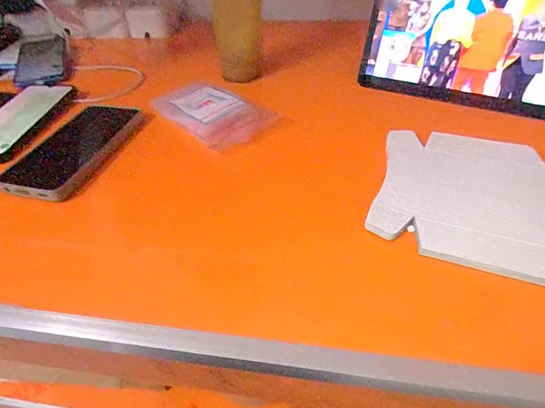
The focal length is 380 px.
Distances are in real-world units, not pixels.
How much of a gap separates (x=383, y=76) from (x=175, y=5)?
47.0 cm

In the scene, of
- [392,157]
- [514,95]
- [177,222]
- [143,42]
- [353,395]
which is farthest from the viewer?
[353,395]

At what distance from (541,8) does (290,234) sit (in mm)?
399

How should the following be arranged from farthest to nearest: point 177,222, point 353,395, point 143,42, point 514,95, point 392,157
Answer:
point 353,395
point 143,42
point 177,222
point 514,95
point 392,157

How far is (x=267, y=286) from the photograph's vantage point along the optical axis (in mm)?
633

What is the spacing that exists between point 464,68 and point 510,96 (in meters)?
0.059

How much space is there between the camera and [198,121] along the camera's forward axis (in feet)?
1.399

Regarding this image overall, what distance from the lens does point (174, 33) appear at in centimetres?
73.0

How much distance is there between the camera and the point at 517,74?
43.9 cm

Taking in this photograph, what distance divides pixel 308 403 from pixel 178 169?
682mm

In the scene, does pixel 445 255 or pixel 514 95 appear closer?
pixel 445 255

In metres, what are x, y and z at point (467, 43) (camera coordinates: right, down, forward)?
(0.219, -0.182, 0.447)

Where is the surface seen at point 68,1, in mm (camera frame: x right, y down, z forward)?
(-383, -379, 680)

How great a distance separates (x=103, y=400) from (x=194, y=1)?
97.1 centimetres

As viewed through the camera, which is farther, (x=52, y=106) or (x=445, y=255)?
(x=52, y=106)

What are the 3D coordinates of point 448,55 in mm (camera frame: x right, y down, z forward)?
(204, -174, 461)

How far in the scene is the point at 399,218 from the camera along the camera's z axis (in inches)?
12.71

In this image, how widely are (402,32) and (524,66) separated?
0.444ft

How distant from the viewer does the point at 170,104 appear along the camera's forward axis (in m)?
0.446

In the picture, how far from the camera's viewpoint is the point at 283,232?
0.601 metres

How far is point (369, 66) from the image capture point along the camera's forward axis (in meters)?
0.501

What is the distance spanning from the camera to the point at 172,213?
55.4 centimetres

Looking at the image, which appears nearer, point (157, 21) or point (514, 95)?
point (514, 95)
